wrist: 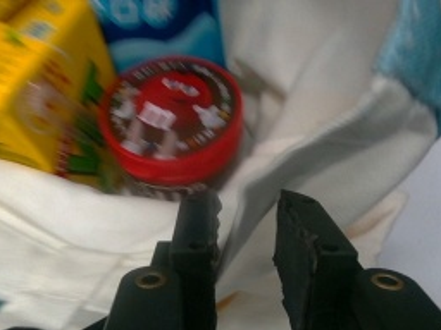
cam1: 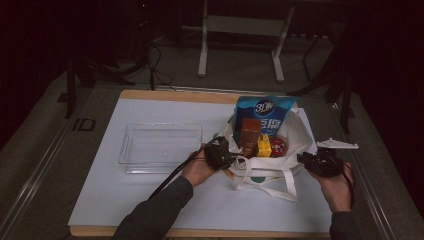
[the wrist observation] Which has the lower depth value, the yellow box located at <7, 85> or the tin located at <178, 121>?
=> yellow box
